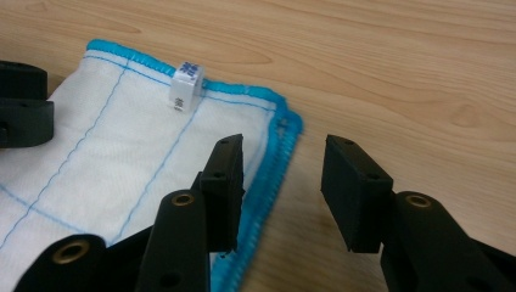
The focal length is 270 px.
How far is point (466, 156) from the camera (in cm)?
12.1
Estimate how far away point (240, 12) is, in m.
0.184
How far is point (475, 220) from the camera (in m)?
0.108
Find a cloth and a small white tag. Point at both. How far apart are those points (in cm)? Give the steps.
Cloth: at (87, 183), depth ≈ 12.8 cm
Small white tag: at (189, 74), depth ≈ 13.3 cm
Difference in the image plane ≈ 7.3 cm
Depth difference = 13.3 − 12.8 = 0.5 cm
Distance = √(difference in the image plane² + depth difference²) = √(7.3² + 0.5²) = 7.3 cm
